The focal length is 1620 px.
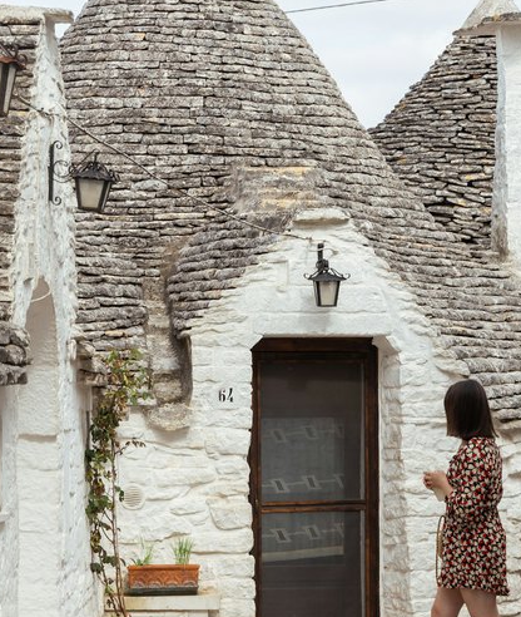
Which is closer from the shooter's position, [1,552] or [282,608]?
[1,552]

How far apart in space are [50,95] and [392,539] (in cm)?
493

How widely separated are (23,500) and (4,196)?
2.10 metres

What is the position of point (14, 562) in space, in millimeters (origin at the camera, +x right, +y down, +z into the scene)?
(-1178, 1214, 7715)

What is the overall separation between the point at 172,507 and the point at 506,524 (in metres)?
2.58

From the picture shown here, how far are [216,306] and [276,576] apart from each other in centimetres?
224

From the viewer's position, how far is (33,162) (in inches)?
331

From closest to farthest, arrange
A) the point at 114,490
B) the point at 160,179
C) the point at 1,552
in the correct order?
1. the point at 1,552
2. the point at 114,490
3. the point at 160,179

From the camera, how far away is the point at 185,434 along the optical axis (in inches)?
477

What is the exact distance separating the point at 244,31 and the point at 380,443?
433 cm

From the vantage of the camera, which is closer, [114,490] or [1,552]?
[1,552]

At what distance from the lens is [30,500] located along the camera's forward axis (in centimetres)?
905

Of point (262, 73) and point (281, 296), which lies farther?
point (262, 73)

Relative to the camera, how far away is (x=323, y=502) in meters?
12.7

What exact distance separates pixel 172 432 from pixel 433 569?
2.26 meters

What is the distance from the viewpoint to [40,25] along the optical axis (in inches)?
353

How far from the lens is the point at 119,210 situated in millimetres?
13435

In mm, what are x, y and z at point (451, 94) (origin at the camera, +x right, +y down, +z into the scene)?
(2159, -2412, 18323)

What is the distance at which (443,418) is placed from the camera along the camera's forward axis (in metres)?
12.4

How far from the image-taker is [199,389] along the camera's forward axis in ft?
39.7

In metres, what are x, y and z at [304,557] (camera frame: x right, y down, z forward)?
(0.35, 1.96, 12.72)

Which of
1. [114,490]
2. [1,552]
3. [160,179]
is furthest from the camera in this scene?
[160,179]

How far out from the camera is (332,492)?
12.7 m
